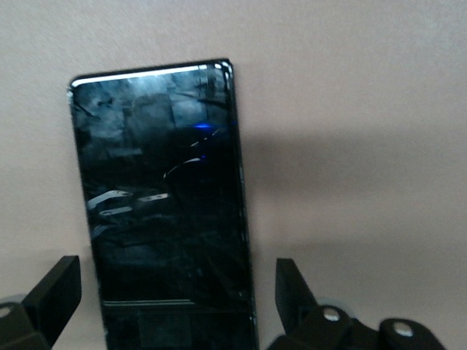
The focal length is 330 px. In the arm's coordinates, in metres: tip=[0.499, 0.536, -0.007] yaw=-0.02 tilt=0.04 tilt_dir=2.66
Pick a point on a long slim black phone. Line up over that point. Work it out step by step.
Long slim black phone: pixel (158, 130)
Spot straight below the gripper: (181, 266)
Offset right in the image ≈ -0.006 m
Offset up in the image ≈ 0.068 m
Image right, in the arm's axes = (cos(yaw), sin(yaw)) = (cos(-0.02), sin(-0.02)) = (1.000, -0.020)
Image up, in the arm's axes = (-sin(yaw), cos(yaw)) = (0.020, 1.000)
Move = offset right × image right + offset up × image up = -0.006 × (1.000, -0.020) + 0.068 × (0.020, 1.000) = (-0.005, 0.068) m
Target = tip + move = (0.499, 0.536) + (-0.005, 0.068) = (0.494, 0.604) m
Distance to move = √((-0.005)² + 0.068²) = 0.068 m
Lined up already (within 0.02 m)? 0.068 ≥ 0.02, so no
